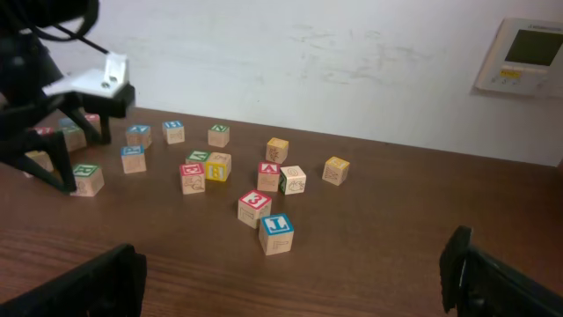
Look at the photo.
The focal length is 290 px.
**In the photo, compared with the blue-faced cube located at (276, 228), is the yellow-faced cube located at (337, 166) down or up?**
Up.

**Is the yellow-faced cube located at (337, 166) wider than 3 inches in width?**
No.

